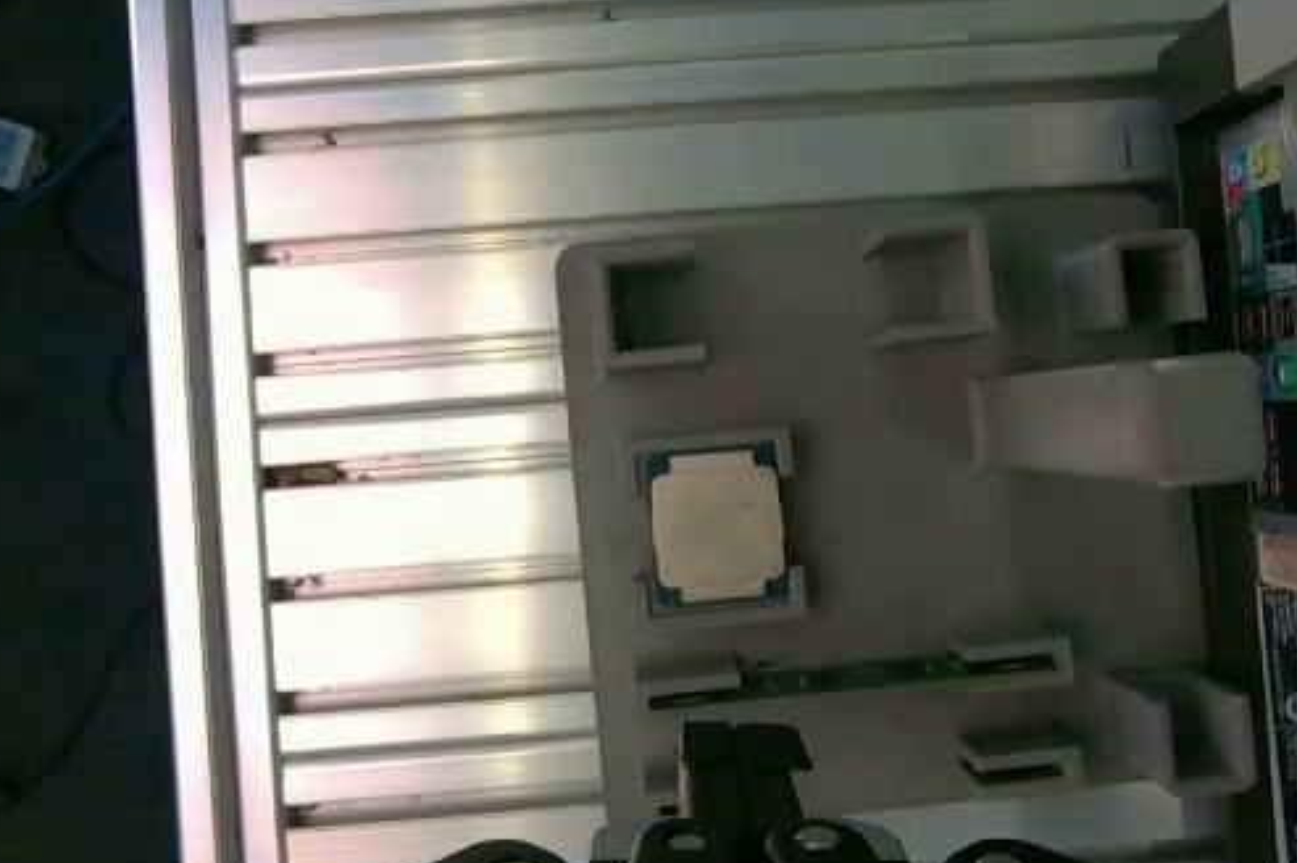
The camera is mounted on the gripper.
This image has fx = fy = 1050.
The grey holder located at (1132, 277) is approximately 1.7 inches in width.
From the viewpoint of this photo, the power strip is 45.8 inches away.
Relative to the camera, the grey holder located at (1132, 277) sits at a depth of 13.7 inches.
